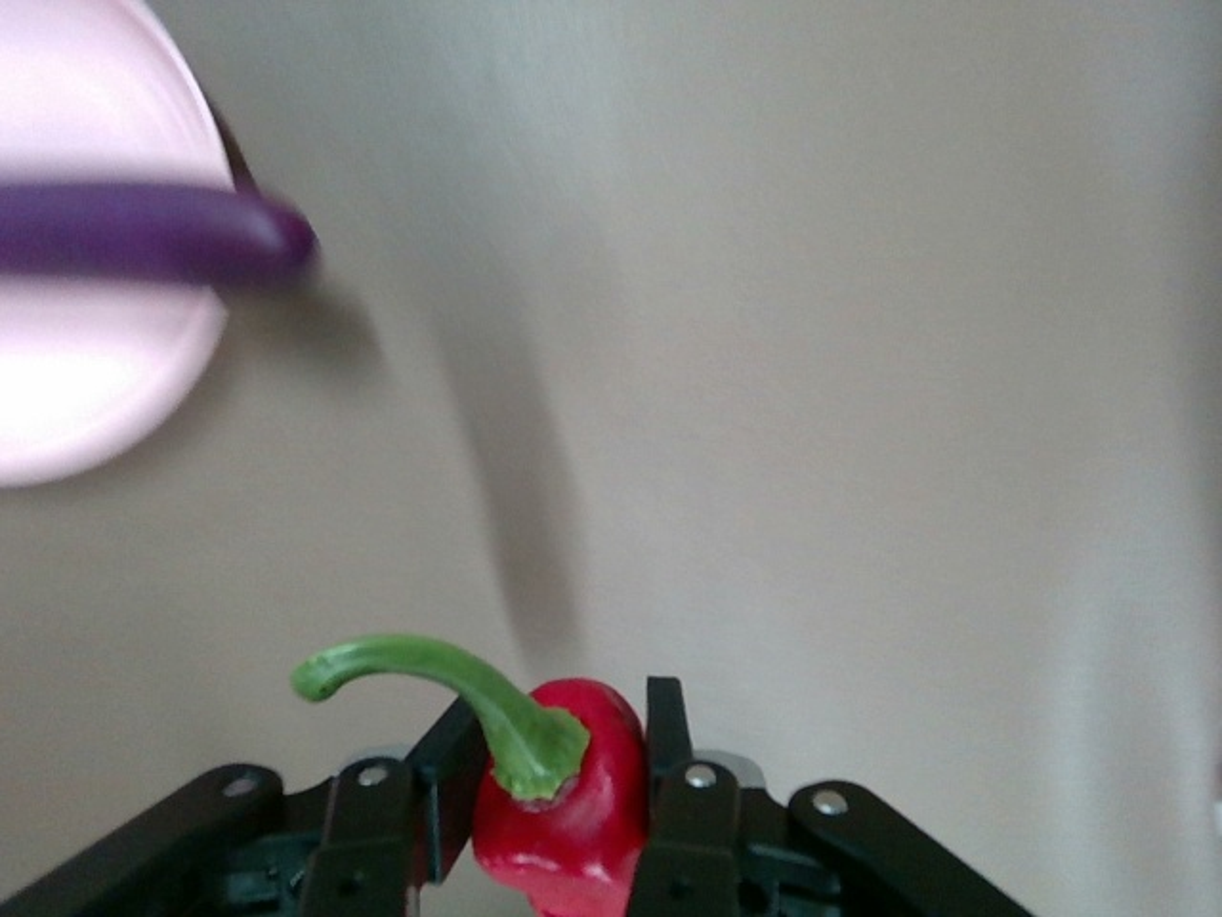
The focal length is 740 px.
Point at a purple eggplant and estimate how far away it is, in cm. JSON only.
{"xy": [117, 230], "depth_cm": 23.4}
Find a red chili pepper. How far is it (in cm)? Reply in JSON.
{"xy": [562, 807], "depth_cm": 12.6}
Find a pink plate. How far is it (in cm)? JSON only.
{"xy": [100, 94], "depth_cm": 27.4}
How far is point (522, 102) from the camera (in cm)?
29.1
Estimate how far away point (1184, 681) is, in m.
0.344
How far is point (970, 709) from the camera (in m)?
0.340
